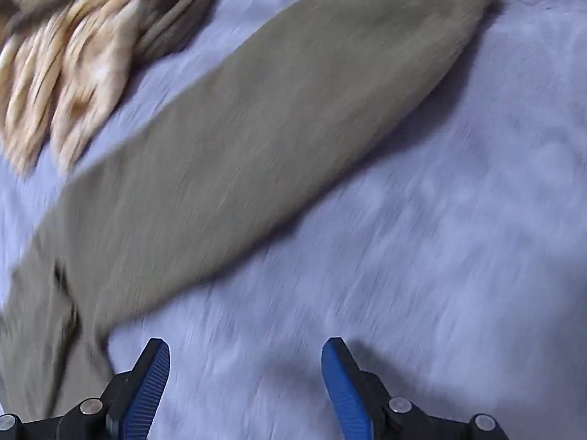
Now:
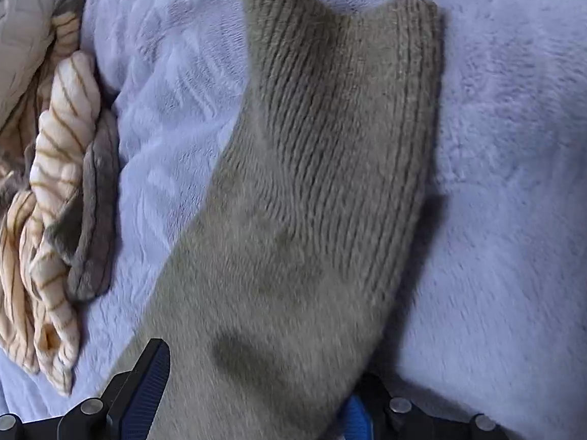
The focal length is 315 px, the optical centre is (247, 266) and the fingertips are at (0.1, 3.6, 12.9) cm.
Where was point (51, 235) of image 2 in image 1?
out of view
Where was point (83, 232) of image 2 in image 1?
[180, 2]
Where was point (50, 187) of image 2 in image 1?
out of view
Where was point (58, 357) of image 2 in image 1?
[81, 123]
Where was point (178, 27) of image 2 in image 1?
out of view
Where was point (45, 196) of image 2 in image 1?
out of view
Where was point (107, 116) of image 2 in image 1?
out of view
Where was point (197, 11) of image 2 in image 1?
out of view
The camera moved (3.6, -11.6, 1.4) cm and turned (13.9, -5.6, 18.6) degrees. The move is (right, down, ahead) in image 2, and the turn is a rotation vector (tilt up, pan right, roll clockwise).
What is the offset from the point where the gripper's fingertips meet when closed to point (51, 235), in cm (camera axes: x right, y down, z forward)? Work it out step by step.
Same point in image 1: out of view, so can't triangulate
Estimated depth ≈ 22.5 cm
Right of the camera ≈ -16.4 cm
Down from the camera ≈ -2.6 cm
Offset = (right, down, depth) - fingertips = (-16.4, -2.6, 22.5) - (0.1, 3.6, 12.9) = (-16.5, -6.2, 9.6) cm
Is that point where the fingertips would close? no
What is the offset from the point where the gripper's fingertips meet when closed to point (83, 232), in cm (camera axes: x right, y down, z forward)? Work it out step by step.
Same point in image 1: (180, 2)
Lens distortion: too large to triangulate
Estimated depth ≈ 22.2 cm
Right of the camera ≈ -12.9 cm
Down from the camera ≈ -2.7 cm
Offset = (right, down, depth) - fingertips = (-12.9, -2.7, 22.2) - (0.1, 3.6, 12.9) = (-13.0, -6.3, 9.3) cm
Is that point where the fingertips would close? no
